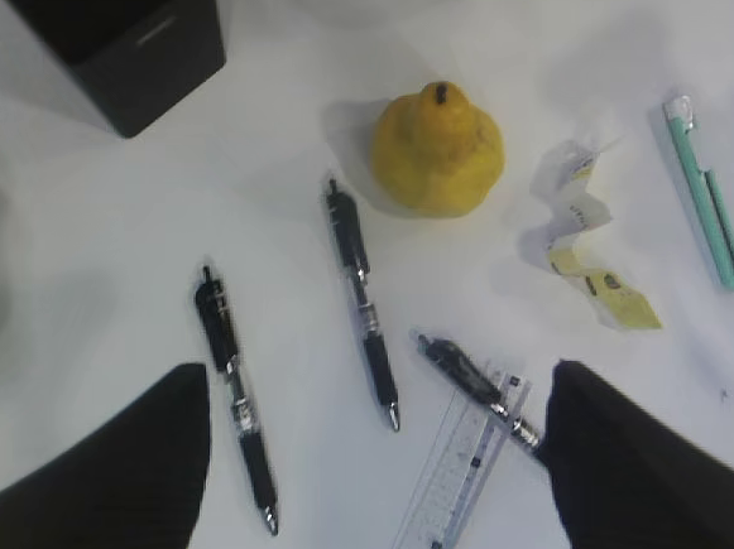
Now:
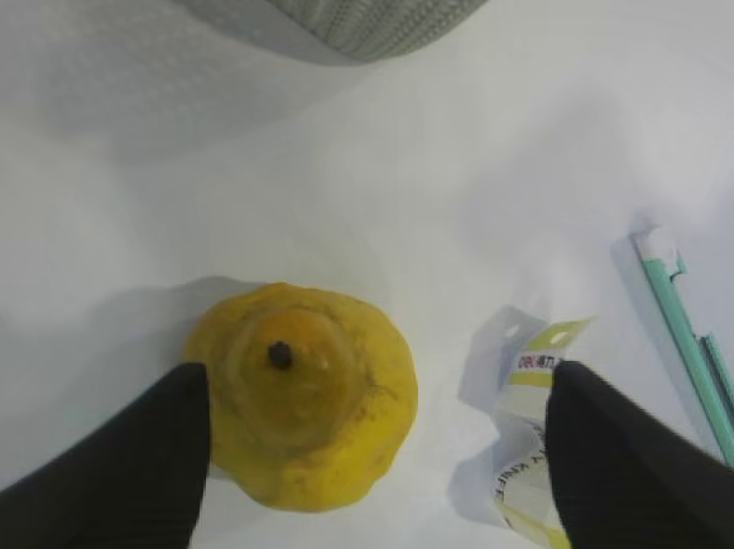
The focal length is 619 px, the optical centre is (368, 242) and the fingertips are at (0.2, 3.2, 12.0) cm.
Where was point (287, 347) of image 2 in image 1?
[445, 88]
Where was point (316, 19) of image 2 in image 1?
out of view
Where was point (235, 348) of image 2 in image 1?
[413, 102]
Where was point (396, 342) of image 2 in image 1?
[495, 127]
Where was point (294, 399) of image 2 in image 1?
[444, 121]
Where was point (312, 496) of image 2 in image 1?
[442, 196]
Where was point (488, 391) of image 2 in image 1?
[550, 191]
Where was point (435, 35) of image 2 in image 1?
out of view
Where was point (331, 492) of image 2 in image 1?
[452, 196]
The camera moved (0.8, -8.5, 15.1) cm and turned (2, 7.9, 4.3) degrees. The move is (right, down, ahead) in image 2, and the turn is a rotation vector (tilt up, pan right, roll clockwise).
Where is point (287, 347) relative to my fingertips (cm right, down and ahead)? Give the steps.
Same point in image 1: (445, 88)
Lens distortion: small
Without the rotation = (445, 88) rotated by (-2, -7.9, -4.3) degrees = (348, 110)
Parallax in y = 110 - 347 = -237 px
Pixels from centre = 110 - 242 = -132 px
Depth = (focal length * move down - pixels from centre * move ahead) / parallax = (619 * (-8.5) - (-132) * 15.1) / (-237) = (-5261.5 - (-1993.2)) / (-237) = -3268.3 / (-237) = 13.8 cm
Right of the camera = (x - centre x) * depth / focal length = (287 - 368) * 13.8 / 619 = -1.8 cm
Down from the camera = (y - centre y) * depth / focal length = (347 - 242) * 13.8 / 619 = 2.3 cm
Offset = (right, down, depth) - fingertips = (-1.8, 2.3, 13.8) - (0.2, 3.2, 12.0) = (-2.0, -0.9, 1.8) cm
Between the fingers? no
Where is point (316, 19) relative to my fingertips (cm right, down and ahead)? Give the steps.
Same point in image 1: out of view, so can't triangulate
Depth by eye: about 23.4 cm
Right of the camera = (x - centre x) * depth / focal length = (316 - 368) * 23.4 / 619 = -2.0 cm
Down from the camera = (y - centre y) * depth / focal length = (19 - 242) * 23.4 / 619 = -8.4 cm
Offset = (right, down, depth) - fingertips = (-2.0, -8.4, 23.4) - (0.2, 3.2, 12.0) = (-2.2, -11.6, 11.4) cm
Between the fingers? no
